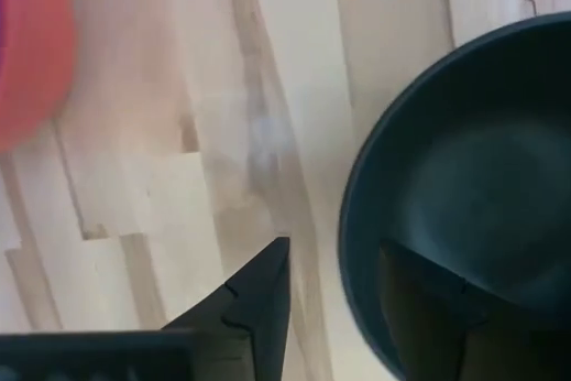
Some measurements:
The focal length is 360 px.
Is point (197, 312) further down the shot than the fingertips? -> yes
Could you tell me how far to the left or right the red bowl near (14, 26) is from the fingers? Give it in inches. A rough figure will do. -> left: 5
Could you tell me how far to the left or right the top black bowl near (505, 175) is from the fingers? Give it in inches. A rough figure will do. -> right: 3
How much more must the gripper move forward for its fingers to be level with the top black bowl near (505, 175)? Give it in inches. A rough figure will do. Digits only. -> 3
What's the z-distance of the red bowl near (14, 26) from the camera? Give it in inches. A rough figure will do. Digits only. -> 5
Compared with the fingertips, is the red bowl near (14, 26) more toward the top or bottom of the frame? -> top
